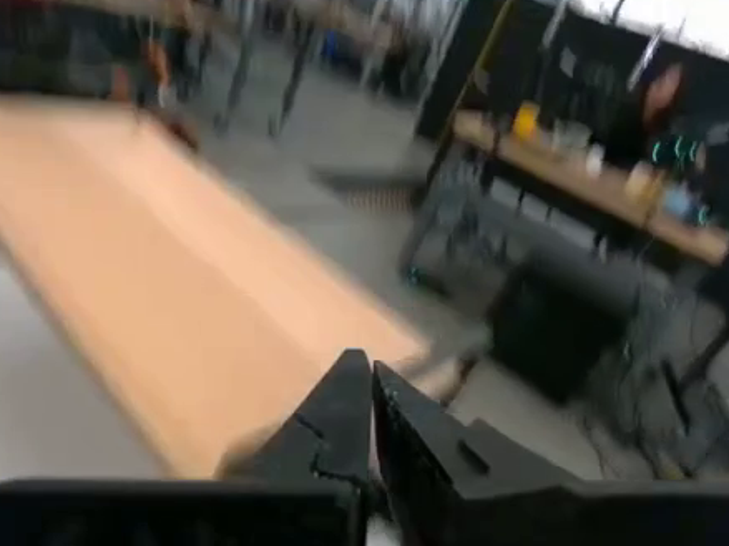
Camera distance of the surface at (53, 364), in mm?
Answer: 387
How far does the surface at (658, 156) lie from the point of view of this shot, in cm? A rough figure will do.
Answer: 239
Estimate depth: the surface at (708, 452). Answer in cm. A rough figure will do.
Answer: 236
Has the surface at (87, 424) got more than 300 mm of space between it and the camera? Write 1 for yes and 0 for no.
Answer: 1
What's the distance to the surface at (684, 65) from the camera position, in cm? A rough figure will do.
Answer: 238
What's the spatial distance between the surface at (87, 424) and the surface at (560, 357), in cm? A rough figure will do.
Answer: 215
